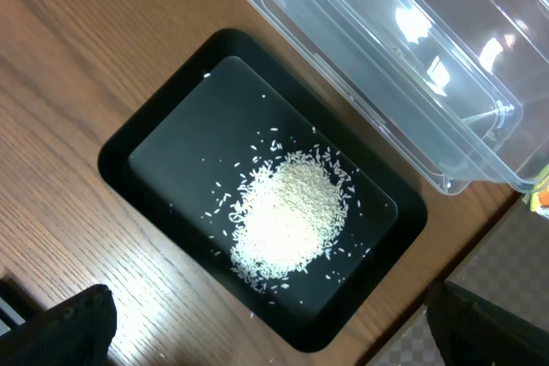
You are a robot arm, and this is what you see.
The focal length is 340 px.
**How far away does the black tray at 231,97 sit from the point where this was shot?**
roughly 34.8 centimetres

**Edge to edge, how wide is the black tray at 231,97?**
roughly 20.2 centimetres

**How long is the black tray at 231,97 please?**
roughly 28.7 centimetres

